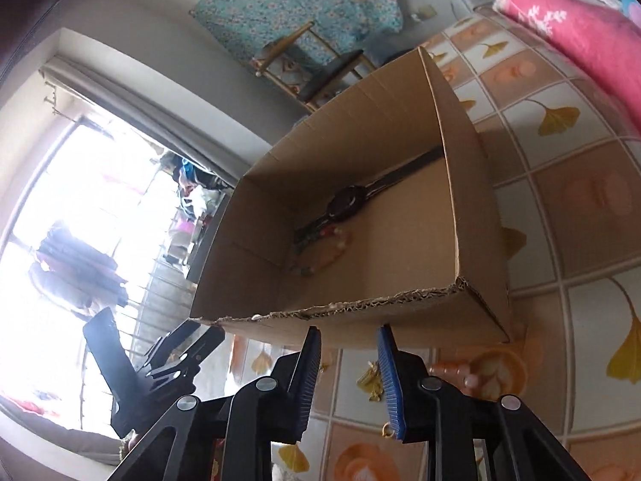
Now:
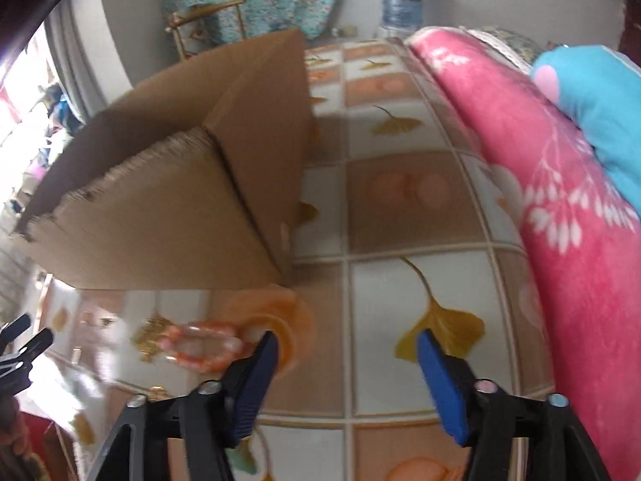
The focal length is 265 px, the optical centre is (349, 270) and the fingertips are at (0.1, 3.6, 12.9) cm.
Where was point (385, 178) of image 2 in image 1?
[574, 188]
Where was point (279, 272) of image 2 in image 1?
[503, 331]
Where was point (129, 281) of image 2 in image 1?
[344, 344]
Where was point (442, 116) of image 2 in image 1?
[589, 94]
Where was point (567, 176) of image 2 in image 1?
out of view
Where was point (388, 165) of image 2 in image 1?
[570, 171]
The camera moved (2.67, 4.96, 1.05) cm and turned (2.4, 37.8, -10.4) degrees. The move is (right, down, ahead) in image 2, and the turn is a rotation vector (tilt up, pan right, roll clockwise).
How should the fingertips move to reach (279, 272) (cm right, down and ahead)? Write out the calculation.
Same point in image 1: (503, 331)
Lens distortion: too large to triangulate
Estimated depth ≈ 15.4 cm
Right of the camera = (x - centre x) × depth / focal length = (279 - 349) × 15.4 / 265 = -4.1 cm
Down from the camera = (y - centre y) × depth / focal length = (272 - 270) × 15.4 / 265 = 0.1 cm
From the fingertips = (right, down, depth) - fingertips = (-4.1, 0.1, 15.4) - (0.1, 3.6, 12.9) = (-4.2, -3.5, 2.5) cm
Is that point where the fingertips would close? no
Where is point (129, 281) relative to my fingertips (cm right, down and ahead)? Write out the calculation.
Same point in image 1: (344, 344)
Lens distortion: large, but it mostly cancels out here
Without the rotation = (344, 344) rotated by (-2.4, -37.8, 10.4) degrees = (113, 359)
Shift in y = 359 - 281 = 78 px
Pixels from centre = 359 - 270 = 89 px
Depth = (focal length × move down - pixels from centre × move ahead) / shift = (265 × 4.96 - 89 × 1.05) / 78 = (1314.4 - 93.45) / 78 = 1220.95 / 78 = 15.7 cm
Right of the camera ≈ -17.5 cm
Down from the camera ≈ 0.9 cm
From the fingertips = (right, down, depth) - fingertips = (-17.5, 0.9, 15.7) - (0.1, 3.6, 12.9) = (-17.6, -2.7, 2.8) cm
Is that point where the fingertips would close? no
